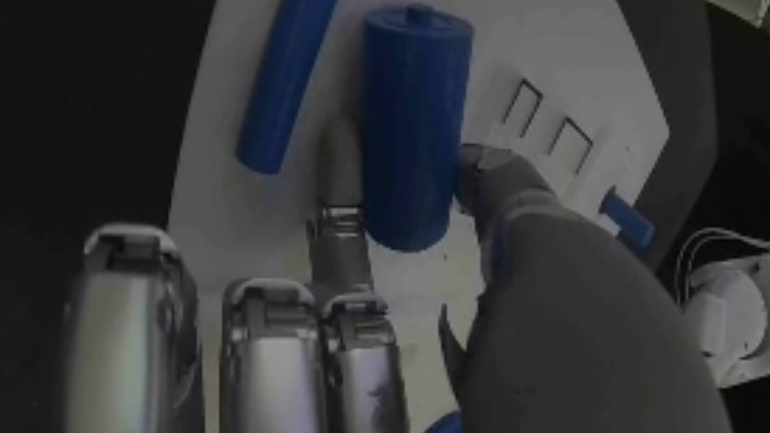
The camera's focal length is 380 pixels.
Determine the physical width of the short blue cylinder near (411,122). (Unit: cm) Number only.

3.0

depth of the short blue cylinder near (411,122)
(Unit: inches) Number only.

4.2

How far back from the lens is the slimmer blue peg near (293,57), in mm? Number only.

91

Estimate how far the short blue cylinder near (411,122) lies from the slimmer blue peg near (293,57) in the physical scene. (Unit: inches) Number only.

1.4

